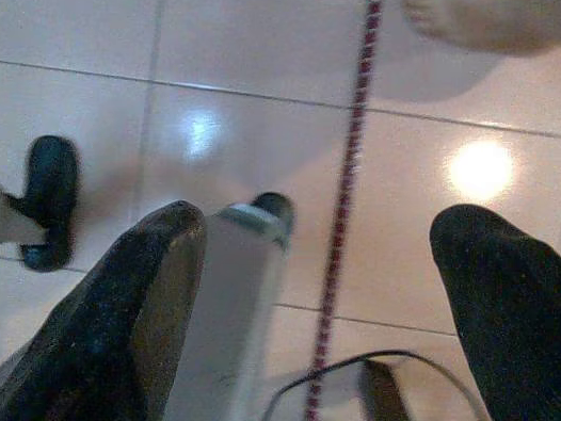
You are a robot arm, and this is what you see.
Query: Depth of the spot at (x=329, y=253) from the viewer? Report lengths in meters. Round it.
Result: roughly 0.62 m
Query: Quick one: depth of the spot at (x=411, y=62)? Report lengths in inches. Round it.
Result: roughly 23 in
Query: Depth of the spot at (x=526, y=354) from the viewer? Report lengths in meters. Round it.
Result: roughly 0.07 m
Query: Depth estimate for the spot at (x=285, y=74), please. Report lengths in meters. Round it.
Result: roughly 0.60 m
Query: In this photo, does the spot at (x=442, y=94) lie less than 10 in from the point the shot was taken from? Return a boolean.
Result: false
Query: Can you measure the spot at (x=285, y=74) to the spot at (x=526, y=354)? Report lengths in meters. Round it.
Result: roughly 0.57 m
